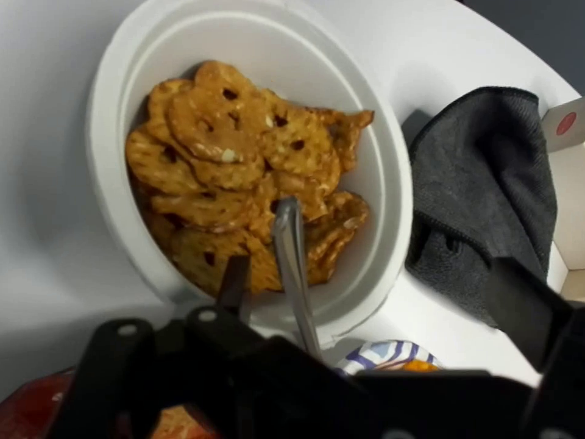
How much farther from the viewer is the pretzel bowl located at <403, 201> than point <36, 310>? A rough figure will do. The pretzel bowl located at <403, 201> is farther by 56 millimetres.
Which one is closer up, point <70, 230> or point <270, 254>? Point <70, 230> is nearer.
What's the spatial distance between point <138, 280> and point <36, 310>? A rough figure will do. 40 millimetres or so.
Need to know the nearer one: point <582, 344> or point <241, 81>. Point <582, 344> is closer.
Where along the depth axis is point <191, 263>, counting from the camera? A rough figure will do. I'd estimate 174 millimetres.
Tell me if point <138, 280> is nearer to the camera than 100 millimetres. No.
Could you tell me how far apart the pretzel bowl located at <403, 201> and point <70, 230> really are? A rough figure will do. About 153 millimetres.
